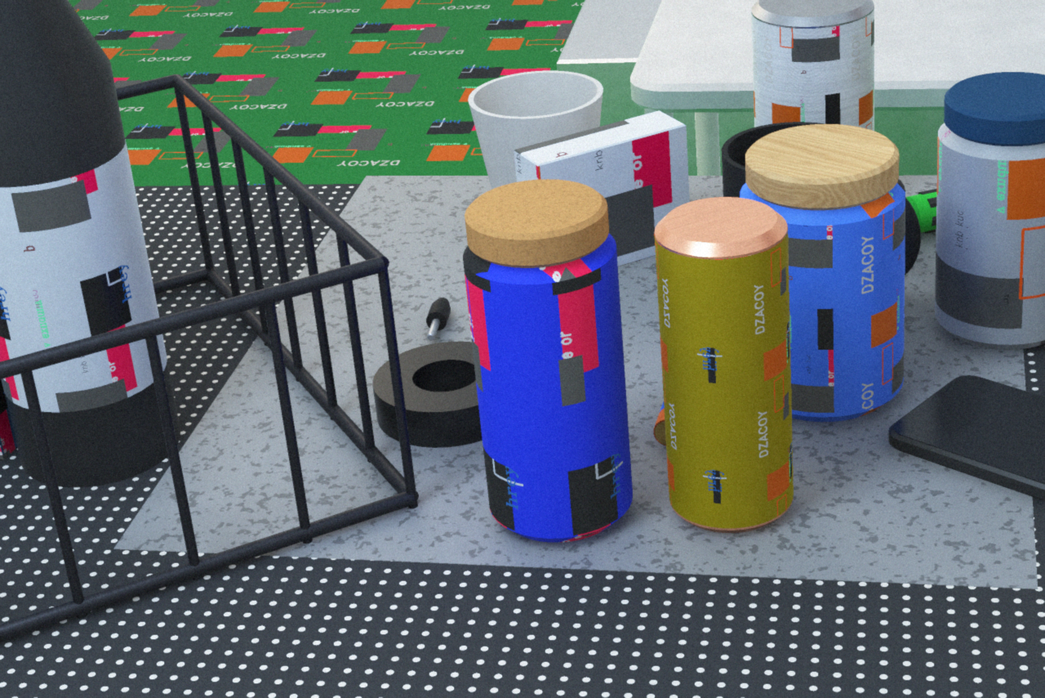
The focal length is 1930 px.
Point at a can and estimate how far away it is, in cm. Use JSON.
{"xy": [726, 362], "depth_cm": 76.9}
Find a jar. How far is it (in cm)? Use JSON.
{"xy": [549, 358], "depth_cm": 76.9}
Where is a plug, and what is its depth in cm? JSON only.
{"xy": [438, 316], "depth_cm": 99.8}
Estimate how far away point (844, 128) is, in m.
0.878
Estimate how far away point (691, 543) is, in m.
0.808
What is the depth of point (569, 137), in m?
1.033
